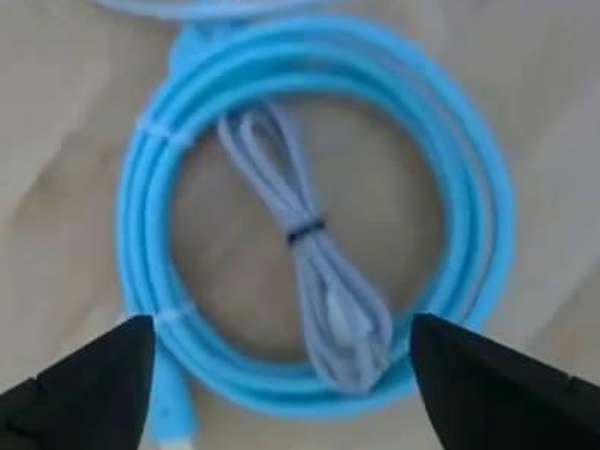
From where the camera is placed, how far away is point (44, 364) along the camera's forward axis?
0.18 metres

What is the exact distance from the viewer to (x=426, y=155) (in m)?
0.18

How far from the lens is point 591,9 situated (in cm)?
19.4

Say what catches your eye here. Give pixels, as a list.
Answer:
- blue cable (322,209)
- small grey bundled cable (315,277)

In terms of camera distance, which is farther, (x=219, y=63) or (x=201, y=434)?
(x=201, y=434)

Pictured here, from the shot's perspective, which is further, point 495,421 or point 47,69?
point 47,69

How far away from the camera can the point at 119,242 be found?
0.546ft

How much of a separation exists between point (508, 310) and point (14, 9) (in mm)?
216

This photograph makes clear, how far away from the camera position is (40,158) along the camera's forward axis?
175 millimetres

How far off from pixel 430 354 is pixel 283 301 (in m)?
0.09

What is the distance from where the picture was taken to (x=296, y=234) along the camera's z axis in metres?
0.16

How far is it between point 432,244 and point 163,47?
0.12 metres

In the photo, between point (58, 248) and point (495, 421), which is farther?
point (58, 248)

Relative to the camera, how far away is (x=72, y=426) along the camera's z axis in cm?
6.1

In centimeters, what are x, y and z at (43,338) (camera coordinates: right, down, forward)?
(-10.0, 4.4, 17.8)

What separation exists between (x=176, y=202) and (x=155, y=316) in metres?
0.04

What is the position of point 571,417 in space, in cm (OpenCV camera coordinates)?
(3.4, 2.5, 6.7)

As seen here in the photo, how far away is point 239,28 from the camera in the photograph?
0.16 meters
